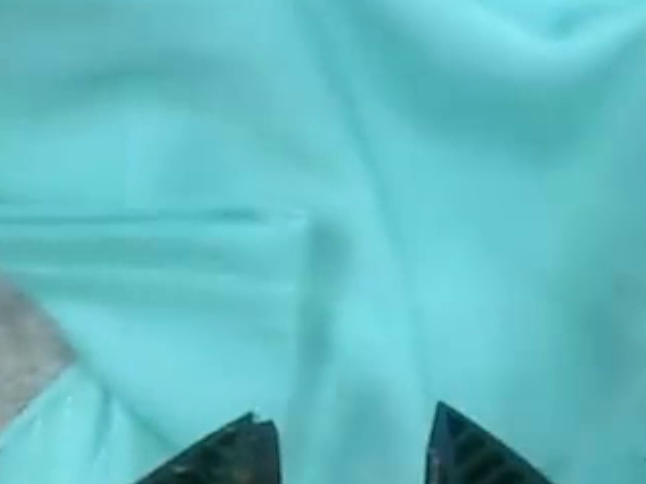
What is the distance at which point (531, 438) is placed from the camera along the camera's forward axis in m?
0.17

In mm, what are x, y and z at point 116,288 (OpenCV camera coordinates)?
(-33, 8, 150)

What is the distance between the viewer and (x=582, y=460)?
0.18 m

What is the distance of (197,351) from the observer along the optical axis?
0.508ft

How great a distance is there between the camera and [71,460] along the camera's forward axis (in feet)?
0.54

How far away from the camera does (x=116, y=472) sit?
162 mm

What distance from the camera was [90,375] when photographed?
0.16m

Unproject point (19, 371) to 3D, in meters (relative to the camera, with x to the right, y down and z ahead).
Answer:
(-0.054, 0.023, 0.163)

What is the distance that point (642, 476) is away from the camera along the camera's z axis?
195mm

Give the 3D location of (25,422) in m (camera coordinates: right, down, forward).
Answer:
(-0.054, 0.032, 0.165)

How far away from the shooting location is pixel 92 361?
0.507 feet

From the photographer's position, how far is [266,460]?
125 mm

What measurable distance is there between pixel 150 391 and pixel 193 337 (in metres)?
0.01
